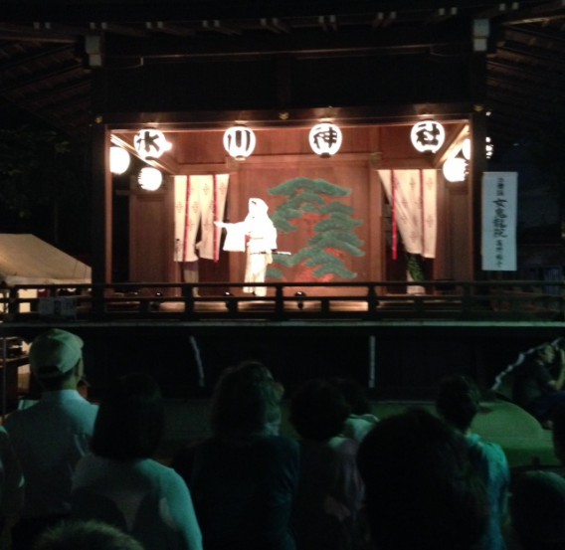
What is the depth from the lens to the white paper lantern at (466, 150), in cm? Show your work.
Opposite edges: (466, 138), (466, 160)
True size across the line of sight ≈ 37.3 cm
Apparent size = 160 − 138 = 22 px
Focal length ≈ 740 px
Distance = focal length × true size ÷ apparent size = 740 × 37.3 ÷ 22 = 1254.6 cm
